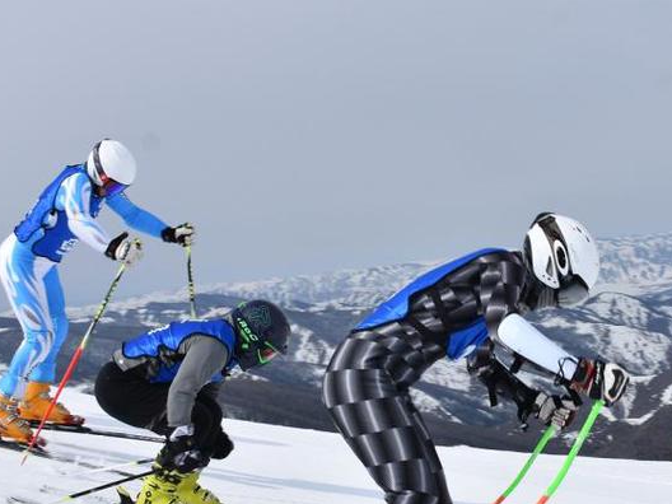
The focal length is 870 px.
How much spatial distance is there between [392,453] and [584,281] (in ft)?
4.12

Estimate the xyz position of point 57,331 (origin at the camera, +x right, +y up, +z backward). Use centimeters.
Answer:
(-316, -93, -1048)

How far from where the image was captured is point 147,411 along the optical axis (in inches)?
321

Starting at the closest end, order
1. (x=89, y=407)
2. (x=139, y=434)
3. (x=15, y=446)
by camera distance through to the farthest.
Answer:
(x=15, y=446) → (x=139, y=434) → (x=89, y=407)

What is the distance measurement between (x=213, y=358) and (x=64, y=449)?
13.2 feet

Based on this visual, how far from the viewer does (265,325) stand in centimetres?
750

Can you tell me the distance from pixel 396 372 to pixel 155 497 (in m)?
3.57

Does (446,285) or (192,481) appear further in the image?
(192,481)

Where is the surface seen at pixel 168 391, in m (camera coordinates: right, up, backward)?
(-1.40, -1.19, -7.59)

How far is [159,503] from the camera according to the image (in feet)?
23.3

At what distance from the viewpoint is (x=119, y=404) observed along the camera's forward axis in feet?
26.6

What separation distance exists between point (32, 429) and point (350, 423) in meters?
7.05

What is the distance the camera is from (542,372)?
3959mm

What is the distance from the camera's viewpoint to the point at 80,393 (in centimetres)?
1790

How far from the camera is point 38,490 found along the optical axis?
7.41 metres

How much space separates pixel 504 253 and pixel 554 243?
0.82ft

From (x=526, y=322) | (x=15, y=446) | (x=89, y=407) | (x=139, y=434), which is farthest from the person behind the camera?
(x=89, y=407)

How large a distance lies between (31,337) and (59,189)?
1.73 metres

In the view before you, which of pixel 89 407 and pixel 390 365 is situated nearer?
pixel 390 365

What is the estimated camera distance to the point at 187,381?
697cm

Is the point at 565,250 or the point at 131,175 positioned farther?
the point at 131,175

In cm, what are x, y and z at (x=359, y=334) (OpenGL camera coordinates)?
(12, -41, -438)

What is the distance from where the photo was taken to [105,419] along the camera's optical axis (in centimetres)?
1505
